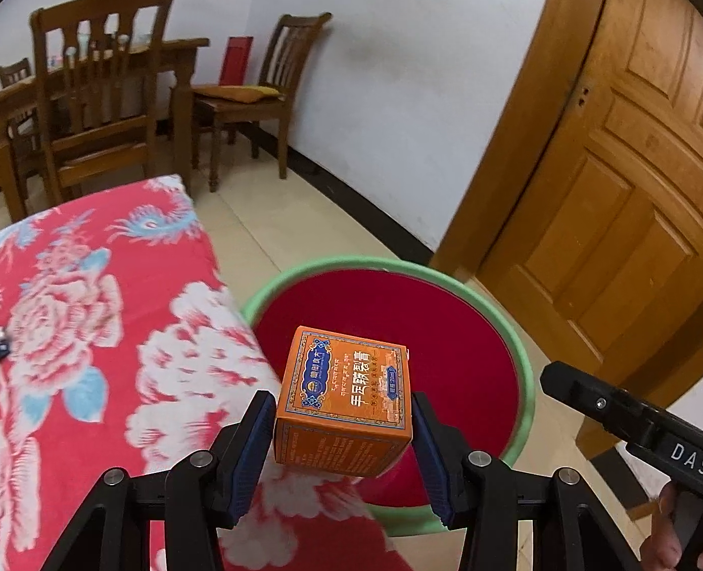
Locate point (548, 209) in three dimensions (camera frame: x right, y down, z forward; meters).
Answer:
(0.738, -0.302, 0.984)

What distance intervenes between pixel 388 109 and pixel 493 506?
1299 millimetres

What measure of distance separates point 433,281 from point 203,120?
1.37m

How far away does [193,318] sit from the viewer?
0.19 metres

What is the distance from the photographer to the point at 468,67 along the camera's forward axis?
2.607 ft

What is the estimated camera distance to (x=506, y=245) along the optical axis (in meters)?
1.17

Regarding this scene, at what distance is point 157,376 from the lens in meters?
0.15

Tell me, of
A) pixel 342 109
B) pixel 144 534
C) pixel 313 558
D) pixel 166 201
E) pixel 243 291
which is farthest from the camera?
pixel 342 109

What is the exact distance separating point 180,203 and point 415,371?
34.1 cm

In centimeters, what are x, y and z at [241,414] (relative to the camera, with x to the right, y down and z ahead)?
(-5.9, 6.8, 14.9)

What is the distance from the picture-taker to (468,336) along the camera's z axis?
310 millimetres

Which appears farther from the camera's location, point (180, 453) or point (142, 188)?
point (142, 188)

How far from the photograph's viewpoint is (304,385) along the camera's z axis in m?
0.10

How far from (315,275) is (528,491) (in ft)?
0.84

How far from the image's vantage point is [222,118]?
111.9cm

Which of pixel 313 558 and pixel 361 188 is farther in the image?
pixel 361 188

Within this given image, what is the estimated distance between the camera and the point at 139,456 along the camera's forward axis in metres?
0.11

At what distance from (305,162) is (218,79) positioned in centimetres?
119.6

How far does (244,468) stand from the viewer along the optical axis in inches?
2.82

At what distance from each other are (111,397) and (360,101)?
1381 millimetres

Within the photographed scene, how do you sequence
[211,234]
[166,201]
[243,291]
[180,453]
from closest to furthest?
[180,453] → [166,201] → [243,291] → [211,234]

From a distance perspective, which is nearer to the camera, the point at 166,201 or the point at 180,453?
the point at 180,453

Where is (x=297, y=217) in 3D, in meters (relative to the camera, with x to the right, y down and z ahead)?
(-0.234, -0.303, 1.347)
